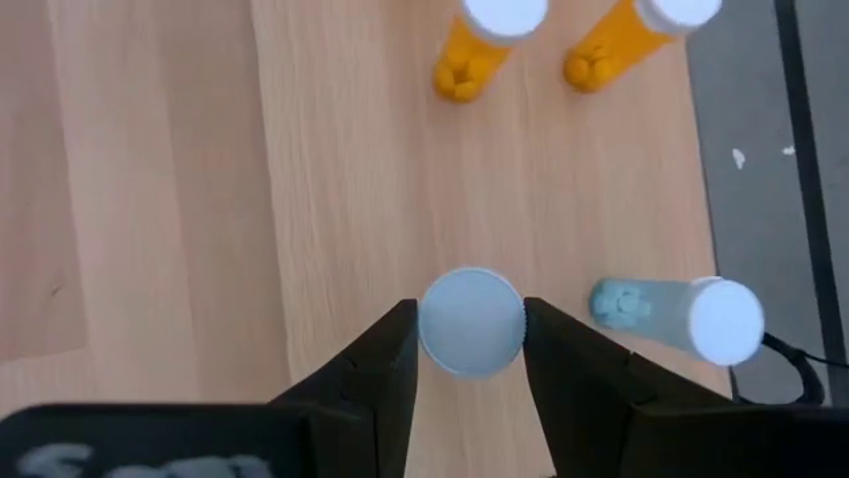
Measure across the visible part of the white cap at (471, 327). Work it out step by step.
Actual span ~ 2.6 cm
Edges: (471, 268), (471, 377)
Span in pixels = 377 - 268 = 109 px
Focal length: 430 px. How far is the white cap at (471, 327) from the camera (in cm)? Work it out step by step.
Depth = focal length * actual span / span in pixels = 430 * 2.6 / 109 = 10.3 cm
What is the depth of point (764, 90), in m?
1.25
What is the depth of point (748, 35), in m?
1.25
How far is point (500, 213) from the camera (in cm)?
18.7
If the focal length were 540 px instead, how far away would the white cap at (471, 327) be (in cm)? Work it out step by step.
Depth = focal length * actual span / span in pixels = 540 * 2.6 / 109 = 12.9 cm
